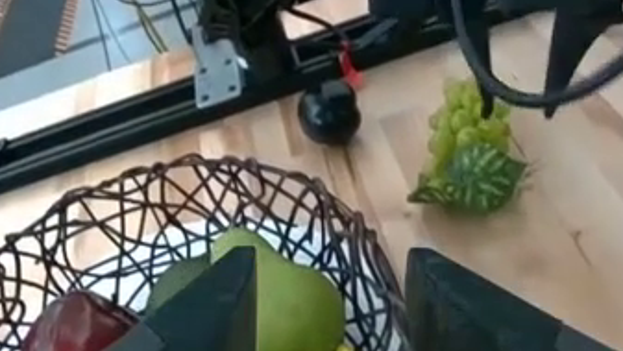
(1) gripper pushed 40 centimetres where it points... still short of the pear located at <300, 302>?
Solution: No
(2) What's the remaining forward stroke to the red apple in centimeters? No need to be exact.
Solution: 22 centimetres
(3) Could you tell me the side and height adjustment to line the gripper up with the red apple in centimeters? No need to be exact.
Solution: 13 centimetres to the left, 16 centimetres down
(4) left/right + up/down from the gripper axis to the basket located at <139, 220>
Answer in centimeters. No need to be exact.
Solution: 14 centimetres to the left, 17 centimetres down
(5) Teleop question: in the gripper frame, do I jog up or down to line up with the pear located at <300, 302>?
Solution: Down
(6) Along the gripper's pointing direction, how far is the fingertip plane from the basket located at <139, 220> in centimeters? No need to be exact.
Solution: 39 centimetres
